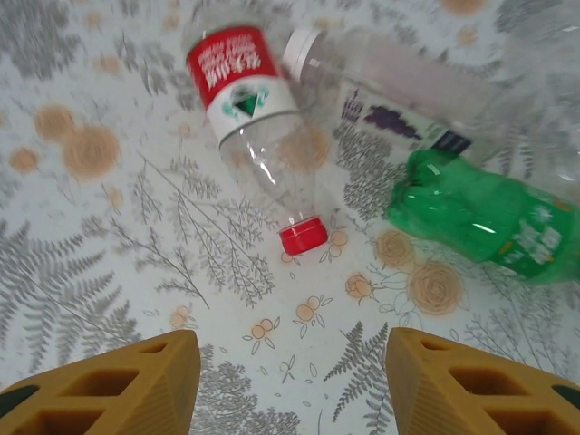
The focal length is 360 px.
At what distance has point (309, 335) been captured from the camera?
0.26m

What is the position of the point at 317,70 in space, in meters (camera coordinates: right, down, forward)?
(0.019, -0.102, 0.247)

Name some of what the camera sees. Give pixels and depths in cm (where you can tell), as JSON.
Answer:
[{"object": "clear bottle", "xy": [399, 91]}, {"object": "flowered cloth", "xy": [118, 272], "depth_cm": 27.3}, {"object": "green bottle", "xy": [480, 213], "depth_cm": 21.8}]

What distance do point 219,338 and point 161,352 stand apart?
19.7 cm

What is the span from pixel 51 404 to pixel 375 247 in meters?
0.24

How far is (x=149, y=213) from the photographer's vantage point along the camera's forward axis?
0.28m

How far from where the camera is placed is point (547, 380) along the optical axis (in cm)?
6.5

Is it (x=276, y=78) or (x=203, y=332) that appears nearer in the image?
(x=276, y=78)

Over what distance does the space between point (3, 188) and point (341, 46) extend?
0.29 metres

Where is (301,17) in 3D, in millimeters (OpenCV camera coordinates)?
(9, -171, 305)

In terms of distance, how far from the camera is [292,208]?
0.25 m

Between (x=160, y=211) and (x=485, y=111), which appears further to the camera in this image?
(x=160, y=211)

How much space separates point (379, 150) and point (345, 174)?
33mm

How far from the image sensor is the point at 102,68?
0.30 metres

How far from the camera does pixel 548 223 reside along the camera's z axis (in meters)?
0.21

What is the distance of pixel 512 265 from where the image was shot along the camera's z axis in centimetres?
22.2

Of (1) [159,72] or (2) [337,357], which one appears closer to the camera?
(2) [337,357]

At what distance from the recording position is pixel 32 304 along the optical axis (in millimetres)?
270
